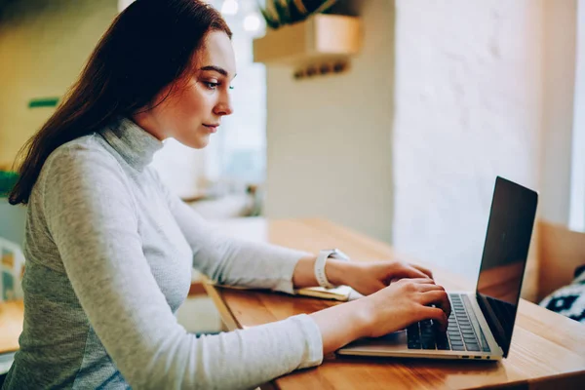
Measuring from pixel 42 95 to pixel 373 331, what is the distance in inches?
118

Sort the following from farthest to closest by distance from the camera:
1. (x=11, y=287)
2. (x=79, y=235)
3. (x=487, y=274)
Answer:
1. (x=11, y=287)
2. (x=487, y=274)
3. (x=79, y=235)

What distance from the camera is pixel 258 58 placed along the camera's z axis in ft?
7.80

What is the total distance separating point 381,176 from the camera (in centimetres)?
200

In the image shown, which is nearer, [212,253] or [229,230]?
[212,253]

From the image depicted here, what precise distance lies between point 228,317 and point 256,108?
16.7 feet

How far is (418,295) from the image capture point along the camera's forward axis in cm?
82

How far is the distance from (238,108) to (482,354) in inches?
211

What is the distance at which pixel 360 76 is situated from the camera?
2094 millimetres

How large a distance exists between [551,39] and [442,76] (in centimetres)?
42

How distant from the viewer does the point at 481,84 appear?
1943 mm

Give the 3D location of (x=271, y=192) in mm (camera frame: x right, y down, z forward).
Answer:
(-121, -14, 2934)

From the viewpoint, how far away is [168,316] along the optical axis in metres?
0.68

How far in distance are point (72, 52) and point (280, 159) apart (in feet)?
4.50

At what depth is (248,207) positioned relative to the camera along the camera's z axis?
17.5ft

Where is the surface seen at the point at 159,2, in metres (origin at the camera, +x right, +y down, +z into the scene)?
(-0.23, -0.33, 0.87)

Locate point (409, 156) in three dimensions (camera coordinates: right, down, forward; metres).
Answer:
(0.45, -0.15, 1.94)

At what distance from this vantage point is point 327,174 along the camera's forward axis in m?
2.40

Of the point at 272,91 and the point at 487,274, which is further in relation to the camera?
the point at 272,91

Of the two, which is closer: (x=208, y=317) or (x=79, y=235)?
(x=79, y=235)

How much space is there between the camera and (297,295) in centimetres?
110

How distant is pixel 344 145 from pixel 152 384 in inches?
68.0

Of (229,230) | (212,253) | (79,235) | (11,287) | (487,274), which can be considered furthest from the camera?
(11,287)
